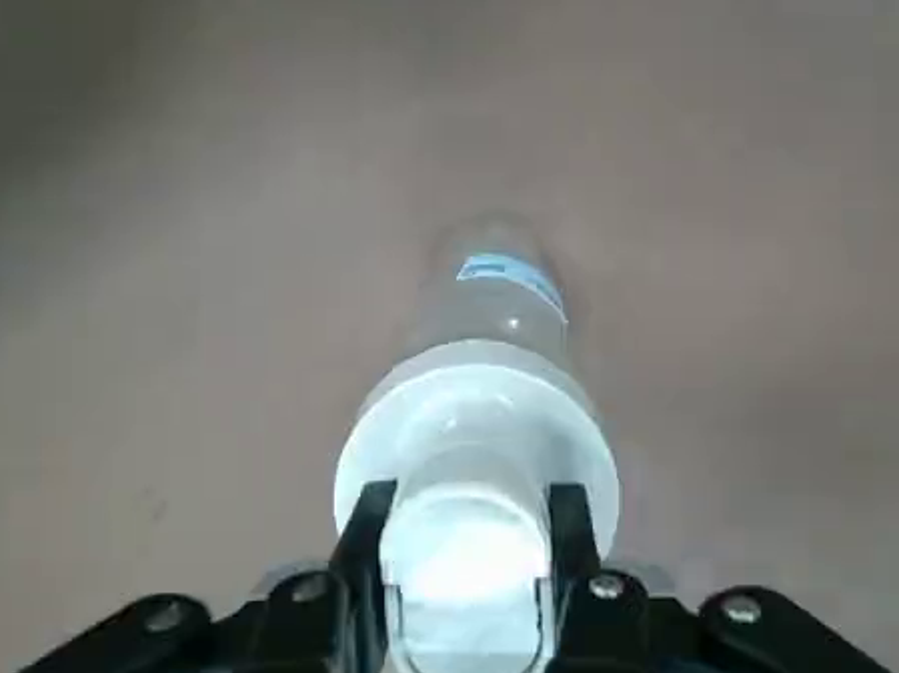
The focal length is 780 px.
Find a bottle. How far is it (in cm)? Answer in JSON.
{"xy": [483, 419], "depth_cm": 16.0}
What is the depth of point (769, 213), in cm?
39.8
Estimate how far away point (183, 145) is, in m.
0.375
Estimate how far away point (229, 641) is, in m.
0.105
